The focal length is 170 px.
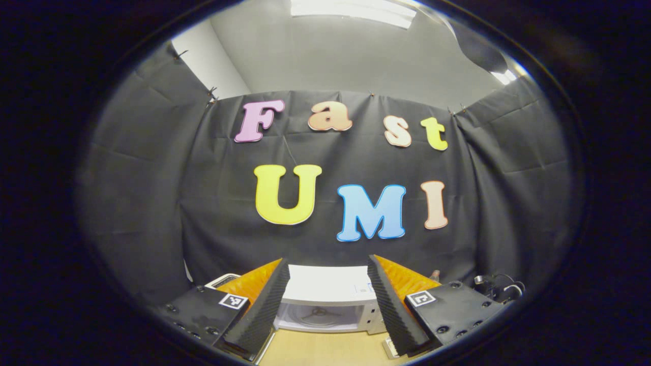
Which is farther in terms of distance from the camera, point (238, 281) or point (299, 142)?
point (299, 142)

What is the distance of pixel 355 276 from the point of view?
1.606 ft

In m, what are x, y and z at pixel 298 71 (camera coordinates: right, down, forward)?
(-0.399, -1.910, 1.791)

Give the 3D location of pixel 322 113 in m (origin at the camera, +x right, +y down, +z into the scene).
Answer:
(-0.023, -0.493, 0.876)

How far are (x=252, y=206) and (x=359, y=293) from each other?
642mm

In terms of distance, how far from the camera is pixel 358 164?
823 millimetres

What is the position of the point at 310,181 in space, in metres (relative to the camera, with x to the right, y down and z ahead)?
(-0.077, -0.029, 0.794)

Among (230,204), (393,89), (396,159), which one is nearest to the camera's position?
(230,204)

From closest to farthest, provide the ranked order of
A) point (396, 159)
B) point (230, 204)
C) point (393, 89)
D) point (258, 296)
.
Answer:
point (258, 296) < point (230, 204) < point (396, 159) < point (393, 89)

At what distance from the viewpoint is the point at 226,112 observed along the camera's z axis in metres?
0.853

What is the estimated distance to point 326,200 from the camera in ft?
2.578

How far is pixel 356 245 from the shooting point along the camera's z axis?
74.7cm

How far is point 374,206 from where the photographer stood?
31.08 inches

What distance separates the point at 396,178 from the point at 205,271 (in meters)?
1.281

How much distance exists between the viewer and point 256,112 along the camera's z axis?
2.858 feet

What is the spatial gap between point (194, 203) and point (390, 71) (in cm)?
267.3

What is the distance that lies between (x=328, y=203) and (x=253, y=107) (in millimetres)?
849

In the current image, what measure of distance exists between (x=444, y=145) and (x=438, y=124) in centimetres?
19.5

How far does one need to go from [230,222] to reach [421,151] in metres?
1.178

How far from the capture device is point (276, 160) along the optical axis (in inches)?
32.31

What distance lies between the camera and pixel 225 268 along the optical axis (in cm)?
66.3

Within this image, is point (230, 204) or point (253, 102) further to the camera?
point (253, 102)

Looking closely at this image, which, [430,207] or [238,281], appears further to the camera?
[430,207]
